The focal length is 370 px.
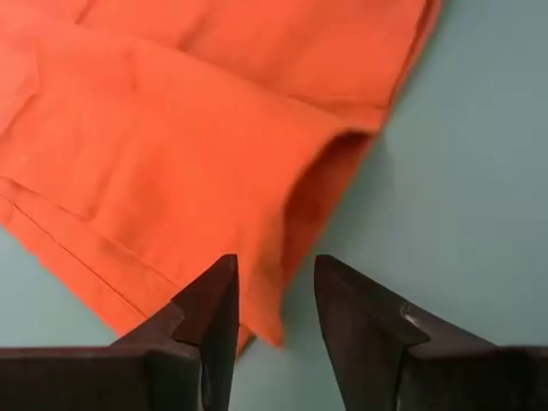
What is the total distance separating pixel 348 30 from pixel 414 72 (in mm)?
41

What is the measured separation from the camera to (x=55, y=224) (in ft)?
0.682

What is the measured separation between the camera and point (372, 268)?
156 millimetres

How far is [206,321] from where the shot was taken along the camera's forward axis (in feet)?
0.215

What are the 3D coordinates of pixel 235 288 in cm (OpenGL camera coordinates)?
(-1.0, -2.1, -9.1)

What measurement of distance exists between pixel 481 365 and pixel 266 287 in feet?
0.396

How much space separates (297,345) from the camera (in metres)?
0.158

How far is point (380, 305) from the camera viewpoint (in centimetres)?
7.5

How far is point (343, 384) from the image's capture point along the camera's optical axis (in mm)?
85

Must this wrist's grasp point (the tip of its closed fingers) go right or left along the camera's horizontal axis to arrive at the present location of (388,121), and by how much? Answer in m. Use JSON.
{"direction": "right", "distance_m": 0.052}

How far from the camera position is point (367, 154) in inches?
6.87

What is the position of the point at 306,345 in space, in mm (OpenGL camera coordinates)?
(13, -59, -157)

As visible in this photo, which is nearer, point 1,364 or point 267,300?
point 1,364

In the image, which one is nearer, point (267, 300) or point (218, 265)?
point (218, 265)

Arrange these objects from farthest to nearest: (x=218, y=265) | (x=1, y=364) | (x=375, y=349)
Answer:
(x=218, y=265) → (x=375, y=349) → (x=1, y=364)

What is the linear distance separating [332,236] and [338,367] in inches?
3.26

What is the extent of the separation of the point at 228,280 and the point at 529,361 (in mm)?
60

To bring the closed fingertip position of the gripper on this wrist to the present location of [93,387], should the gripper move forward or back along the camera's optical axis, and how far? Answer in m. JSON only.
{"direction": "back", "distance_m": 0.075}

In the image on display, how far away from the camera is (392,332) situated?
64mm

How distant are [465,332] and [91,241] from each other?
0.187 metres

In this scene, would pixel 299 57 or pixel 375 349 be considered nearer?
pixel 375 349

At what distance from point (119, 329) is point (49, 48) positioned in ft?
0.682

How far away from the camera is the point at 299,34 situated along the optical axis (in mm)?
200

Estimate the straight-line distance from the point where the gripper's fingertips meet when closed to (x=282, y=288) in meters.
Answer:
0.058

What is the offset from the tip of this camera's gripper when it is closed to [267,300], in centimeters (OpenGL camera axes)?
(-0.3, -2.1, -5.0)

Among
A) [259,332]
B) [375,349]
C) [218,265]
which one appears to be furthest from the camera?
[259,332]

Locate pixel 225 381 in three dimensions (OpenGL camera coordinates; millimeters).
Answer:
(-11, -40, -82)
